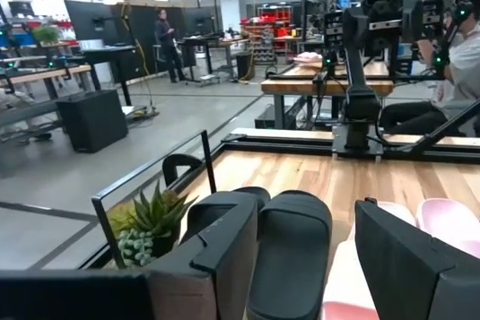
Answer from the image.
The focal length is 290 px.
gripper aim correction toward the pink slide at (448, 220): 20.7 cm to the right, 14.6 cm down
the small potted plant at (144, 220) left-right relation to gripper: Left
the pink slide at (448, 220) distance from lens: 38.2 cm
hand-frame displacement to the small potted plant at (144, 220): 20.2 cm to the left, 15.3 cm down, 25.0 cm forward
